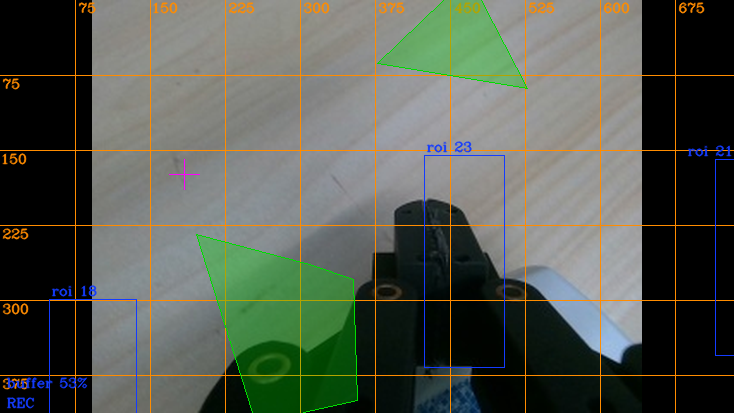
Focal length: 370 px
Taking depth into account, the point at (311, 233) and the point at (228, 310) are 34mm apart.
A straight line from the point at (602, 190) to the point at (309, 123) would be 110mm long.
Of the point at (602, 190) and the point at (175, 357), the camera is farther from the point at (602, 190).
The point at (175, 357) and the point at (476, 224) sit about 101mm from each other.
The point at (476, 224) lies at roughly 126mm from the camera.
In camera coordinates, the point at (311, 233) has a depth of 122mm.
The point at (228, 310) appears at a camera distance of 115mm.
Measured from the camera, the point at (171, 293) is 115mm away.
